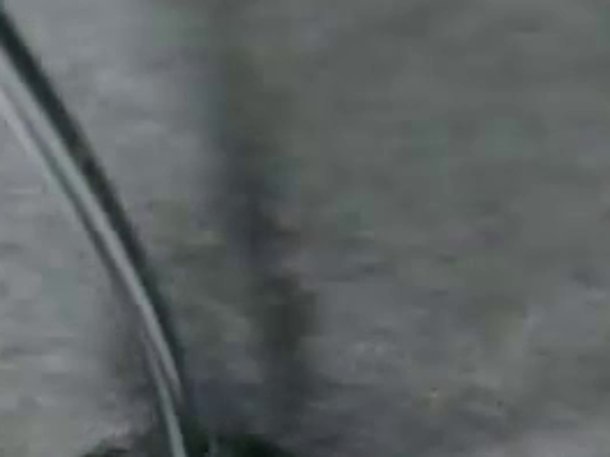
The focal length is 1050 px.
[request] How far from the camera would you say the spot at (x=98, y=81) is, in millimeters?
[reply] 88 millimeters
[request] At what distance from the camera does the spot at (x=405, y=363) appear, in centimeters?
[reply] 10.8 centimeters
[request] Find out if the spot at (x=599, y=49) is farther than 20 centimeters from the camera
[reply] no
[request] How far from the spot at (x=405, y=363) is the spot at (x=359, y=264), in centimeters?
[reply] 1.4 centimeters
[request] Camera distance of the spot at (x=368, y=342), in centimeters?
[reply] 10.6 centimeters
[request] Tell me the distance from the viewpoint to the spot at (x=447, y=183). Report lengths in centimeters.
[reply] 9.4 centimeters
